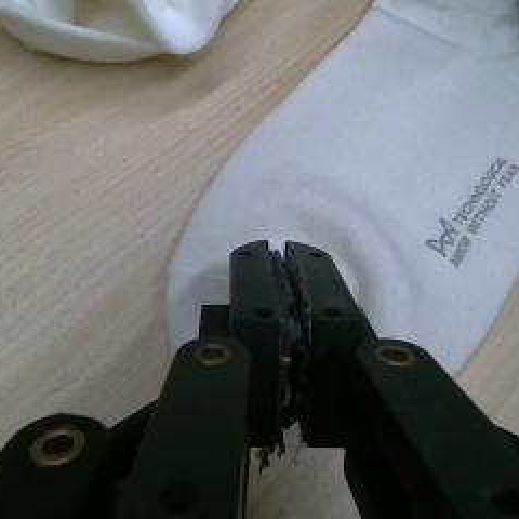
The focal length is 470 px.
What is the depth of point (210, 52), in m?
0.14
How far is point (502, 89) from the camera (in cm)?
15.4
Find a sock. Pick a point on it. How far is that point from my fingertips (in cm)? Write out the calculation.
Where the fingertips would meet: pixel (275, 290), depth ≈ 11.4 cm
Sock: pixel (403, 167), depth ≈ 13.6 cm
Ahead = object depth − fingertip depth = 13.6 − 11.4 = 2.2 cm
Right of the fingertips ≈ 3.9 cm
Down from the fingertips ≈ -3.4 cm
Straight-line distance = √(ahead² + right² + down²) = √(2.2² + 3.9² + (-3.4)²) = 5.6 cm
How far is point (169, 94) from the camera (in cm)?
13.7
